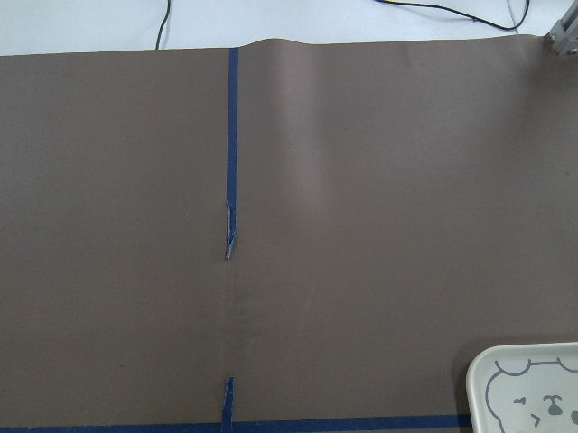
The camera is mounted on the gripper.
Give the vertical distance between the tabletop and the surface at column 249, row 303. 0.0 cm
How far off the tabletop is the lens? 39.0 cm
